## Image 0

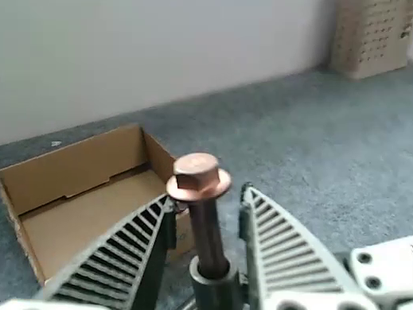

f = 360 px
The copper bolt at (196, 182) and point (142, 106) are 45.8 centimetres apart.
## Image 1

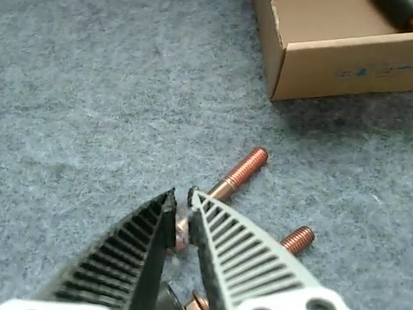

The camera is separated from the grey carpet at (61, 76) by 23.5 centimetres.
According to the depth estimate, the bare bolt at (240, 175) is 19.8 centimetres from the camera.
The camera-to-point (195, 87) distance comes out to 22.8 centimetres.
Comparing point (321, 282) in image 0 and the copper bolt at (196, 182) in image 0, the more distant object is the copper bolt at (196, 182) in image 0.
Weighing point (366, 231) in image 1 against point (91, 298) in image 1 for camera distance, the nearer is point (91, 298) in image 1.
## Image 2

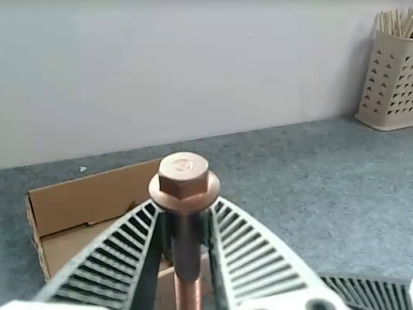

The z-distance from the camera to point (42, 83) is 44.0 centimetres.
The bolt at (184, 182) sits 11.0 centimetres from the camera.
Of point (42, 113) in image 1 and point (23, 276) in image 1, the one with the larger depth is point (42, 113) in image 1.
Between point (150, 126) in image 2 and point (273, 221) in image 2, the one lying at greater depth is point (150, 126) in image 2.
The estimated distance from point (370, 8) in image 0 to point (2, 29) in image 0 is 53.2 centimetres.
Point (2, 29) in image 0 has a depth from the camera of 40.4 centimetres.
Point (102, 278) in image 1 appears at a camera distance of 8.8 centimetres.
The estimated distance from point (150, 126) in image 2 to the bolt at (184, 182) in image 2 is 43.2 centimetres.
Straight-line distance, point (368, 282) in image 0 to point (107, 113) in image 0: 45.3 centimetres.
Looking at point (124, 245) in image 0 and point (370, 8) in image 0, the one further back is point (370, 8) in image 0.
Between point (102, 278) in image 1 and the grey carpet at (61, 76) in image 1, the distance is 18.3 centimetres.
